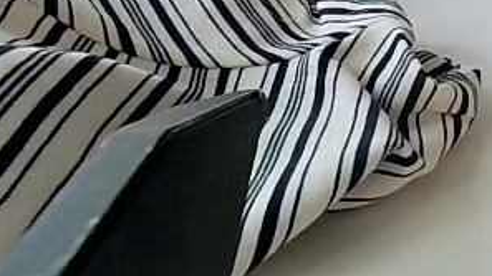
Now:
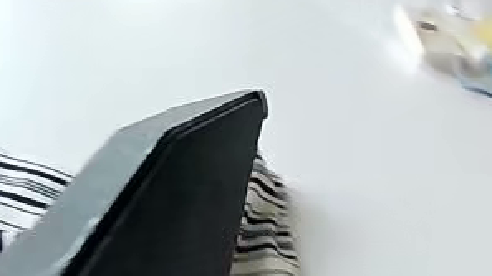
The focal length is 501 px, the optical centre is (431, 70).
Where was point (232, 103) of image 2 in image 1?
on the gripper
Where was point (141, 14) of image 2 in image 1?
out of view
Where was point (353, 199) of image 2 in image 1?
out of view
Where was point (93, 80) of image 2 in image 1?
out of view
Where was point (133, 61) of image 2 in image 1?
out of view
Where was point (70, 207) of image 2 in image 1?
on the gripper
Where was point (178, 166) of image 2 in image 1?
on the gripper
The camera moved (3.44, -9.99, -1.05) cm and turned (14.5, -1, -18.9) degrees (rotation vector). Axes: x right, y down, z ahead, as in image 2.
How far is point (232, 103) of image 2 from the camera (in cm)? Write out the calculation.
Match in image 1: it moves with the camera, so can't triangulate
Depth ≈ 9.0 cm
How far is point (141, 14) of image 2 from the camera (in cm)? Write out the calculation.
Match in image 1: out of view, so can't triangulate
Depth ≈ 43.4 cm
